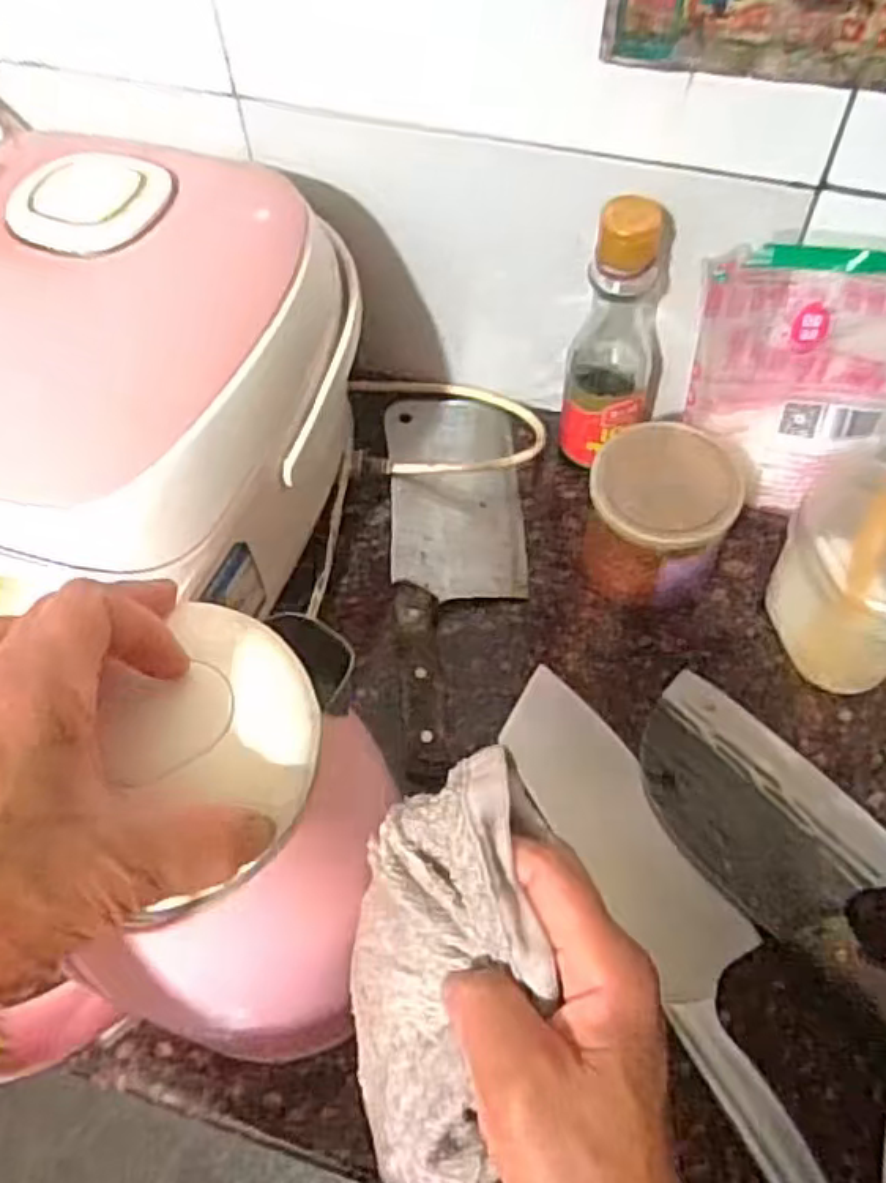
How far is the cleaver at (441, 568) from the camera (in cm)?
59.4
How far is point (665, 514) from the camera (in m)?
0.52
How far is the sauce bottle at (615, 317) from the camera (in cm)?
56.6
